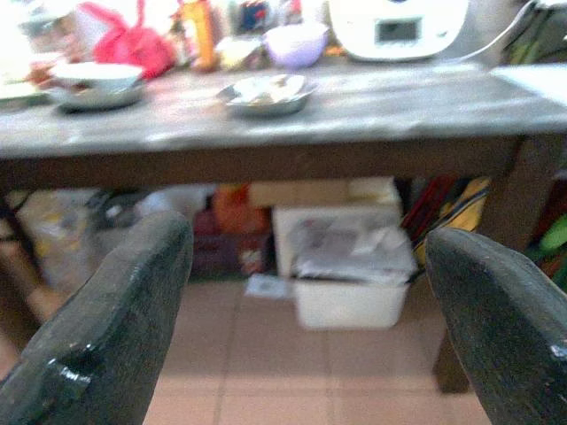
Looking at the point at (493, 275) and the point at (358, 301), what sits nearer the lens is the point at (493, 275).
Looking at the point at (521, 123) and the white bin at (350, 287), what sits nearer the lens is the point at (521, 123).
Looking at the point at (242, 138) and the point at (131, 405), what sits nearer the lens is the point at (131, 405).
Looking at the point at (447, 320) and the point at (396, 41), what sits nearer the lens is the point at (447, 320).
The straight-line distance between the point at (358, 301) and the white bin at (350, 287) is 6.7 cm.
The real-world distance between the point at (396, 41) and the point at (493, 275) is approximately 86.0 cm.
